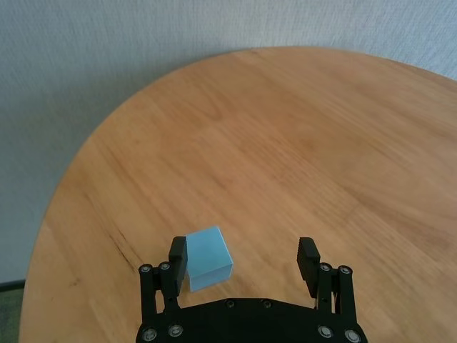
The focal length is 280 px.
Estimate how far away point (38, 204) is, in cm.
60.0
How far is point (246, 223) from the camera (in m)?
0.239
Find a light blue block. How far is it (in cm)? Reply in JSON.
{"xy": [210, 262], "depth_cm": 18.4}
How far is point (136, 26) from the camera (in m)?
0.369
